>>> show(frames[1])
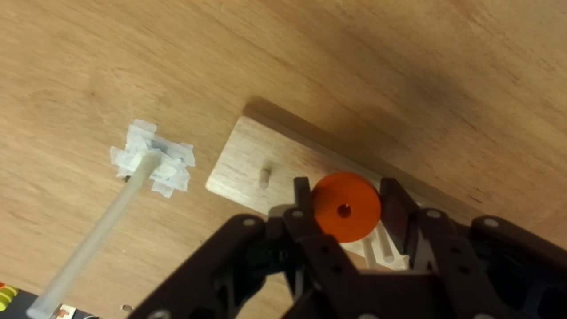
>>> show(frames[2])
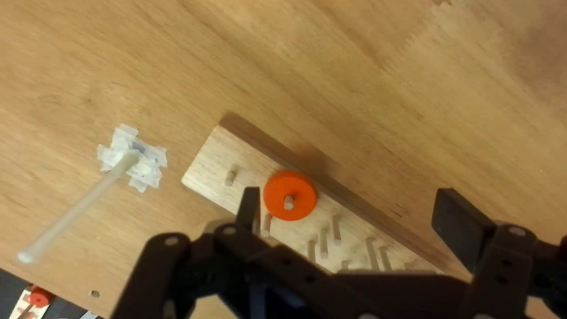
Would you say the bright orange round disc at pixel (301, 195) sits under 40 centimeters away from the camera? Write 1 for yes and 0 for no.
1

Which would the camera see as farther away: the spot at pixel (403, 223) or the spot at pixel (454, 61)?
The spot at pixel (403, 223).

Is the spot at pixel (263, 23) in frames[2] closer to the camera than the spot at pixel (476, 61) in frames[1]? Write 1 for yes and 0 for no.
0

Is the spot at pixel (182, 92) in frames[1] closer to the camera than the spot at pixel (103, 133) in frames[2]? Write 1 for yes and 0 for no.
1

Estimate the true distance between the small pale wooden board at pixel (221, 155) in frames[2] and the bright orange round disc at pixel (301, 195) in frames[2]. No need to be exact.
Roughly 6 centimeters.

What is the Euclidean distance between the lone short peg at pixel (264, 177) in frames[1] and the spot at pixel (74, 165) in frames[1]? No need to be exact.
Roughly 12 centimeters.

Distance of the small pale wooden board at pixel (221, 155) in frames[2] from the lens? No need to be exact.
Roughly 22 centimeters.

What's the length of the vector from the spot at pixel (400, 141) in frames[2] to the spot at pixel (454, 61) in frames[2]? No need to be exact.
Roughly 6 centimeters.

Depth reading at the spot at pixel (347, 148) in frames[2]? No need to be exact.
Roughly 22 centimeters.

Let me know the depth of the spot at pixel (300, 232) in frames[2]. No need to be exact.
Roughly 24 centimeters.

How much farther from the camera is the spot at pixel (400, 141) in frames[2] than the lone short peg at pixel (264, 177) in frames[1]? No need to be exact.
4 centimeters.

